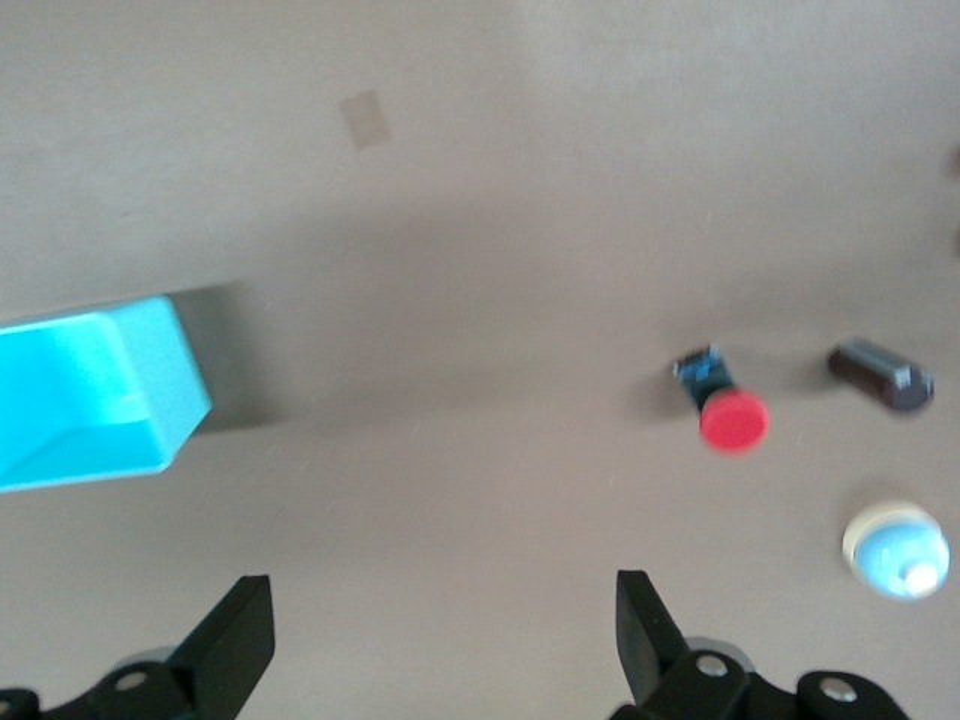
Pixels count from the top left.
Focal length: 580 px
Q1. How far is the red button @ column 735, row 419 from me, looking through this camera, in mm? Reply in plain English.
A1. The red button @ column 735, row 419 lies at roughly 328 mm from the camera.

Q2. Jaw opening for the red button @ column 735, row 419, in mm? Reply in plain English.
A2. The red button @ column 735, row 419 measures 36 mm across.

